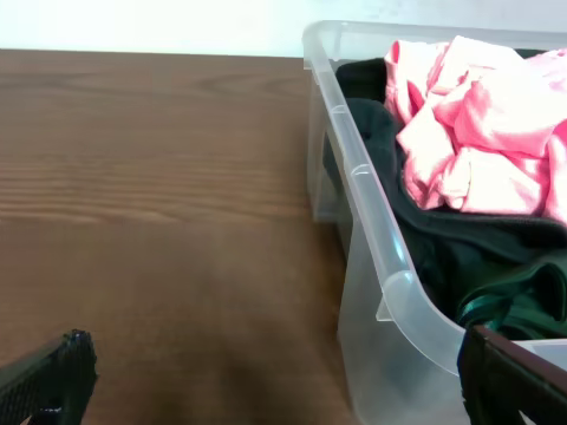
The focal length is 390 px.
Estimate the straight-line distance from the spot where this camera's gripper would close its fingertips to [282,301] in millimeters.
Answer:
180

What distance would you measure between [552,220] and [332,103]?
0.393 feet

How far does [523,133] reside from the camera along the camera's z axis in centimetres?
18.1

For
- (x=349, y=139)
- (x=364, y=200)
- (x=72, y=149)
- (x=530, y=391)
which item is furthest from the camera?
(x=72, y=149)

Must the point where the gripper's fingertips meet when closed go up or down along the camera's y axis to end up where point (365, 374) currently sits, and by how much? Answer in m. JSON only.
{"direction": "down", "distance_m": 0.053}

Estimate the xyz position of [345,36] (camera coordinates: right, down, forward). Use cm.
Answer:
(4.8, -13.6, 29.7)

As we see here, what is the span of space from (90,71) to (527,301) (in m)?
0.538

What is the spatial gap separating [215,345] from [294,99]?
337 millimetres

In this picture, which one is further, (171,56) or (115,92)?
(171,56)

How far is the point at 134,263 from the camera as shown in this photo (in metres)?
0.282

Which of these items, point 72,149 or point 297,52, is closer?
point 72,149

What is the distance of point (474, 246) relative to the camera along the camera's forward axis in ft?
0.623

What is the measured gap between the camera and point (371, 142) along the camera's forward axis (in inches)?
7.93

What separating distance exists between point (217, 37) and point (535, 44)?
15.81 inches

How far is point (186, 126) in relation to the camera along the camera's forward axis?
0.421 m

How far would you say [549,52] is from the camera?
10.07 inches

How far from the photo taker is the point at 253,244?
30.7cm

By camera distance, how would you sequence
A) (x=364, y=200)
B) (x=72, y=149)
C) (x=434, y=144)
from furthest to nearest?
(x=72, y=149)
(x=434, y=144)
(x=364, y=200)

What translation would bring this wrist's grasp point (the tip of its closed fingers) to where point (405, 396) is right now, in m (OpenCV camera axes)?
(0.060, 0.049, 0.080)

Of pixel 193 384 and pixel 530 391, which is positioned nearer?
pixel 530 391

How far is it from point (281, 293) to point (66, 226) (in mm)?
182

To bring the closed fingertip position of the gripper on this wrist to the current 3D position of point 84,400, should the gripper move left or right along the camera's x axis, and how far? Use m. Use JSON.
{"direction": "left", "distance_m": 0.045}

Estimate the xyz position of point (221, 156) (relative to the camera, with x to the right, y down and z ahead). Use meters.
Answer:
(-0.063, -0.057, 0.388)

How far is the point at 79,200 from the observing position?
1.061 feet

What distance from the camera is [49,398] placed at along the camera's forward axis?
8.0cm

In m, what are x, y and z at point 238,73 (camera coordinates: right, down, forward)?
(-0.063, -0.192, 0.528)

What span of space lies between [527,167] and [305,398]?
0.172m
